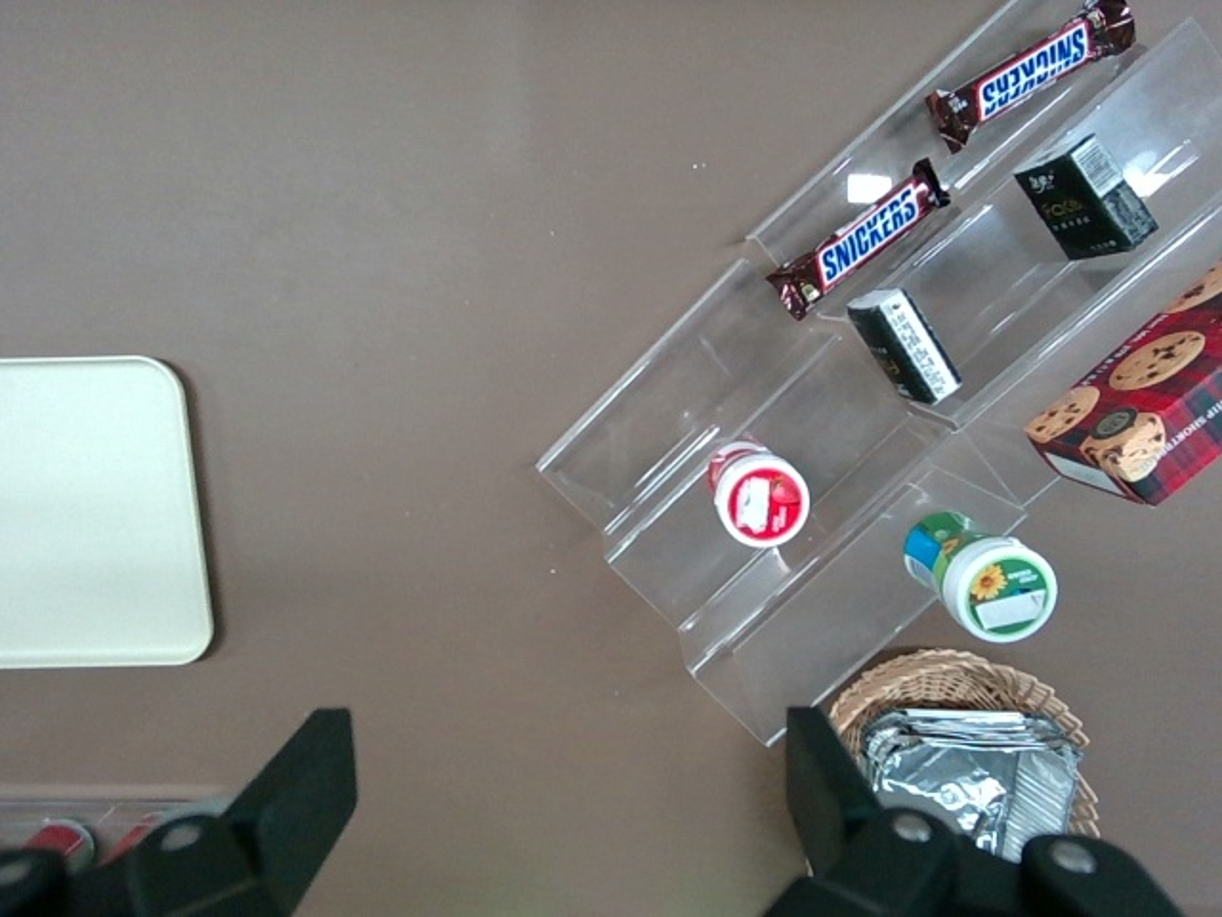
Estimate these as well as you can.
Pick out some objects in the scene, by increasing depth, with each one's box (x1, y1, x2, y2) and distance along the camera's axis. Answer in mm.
- white green plastic jar: [905, 512, 1058, 644]; 372 mm
- chocolate bar: [768, 159, 951, 319]; 497 mm
- clear acrylic shelf: [538, 0, 1222, 741]; 541 mm
- round wicker basket: [831, 650, 1100, 837]; 617 mm

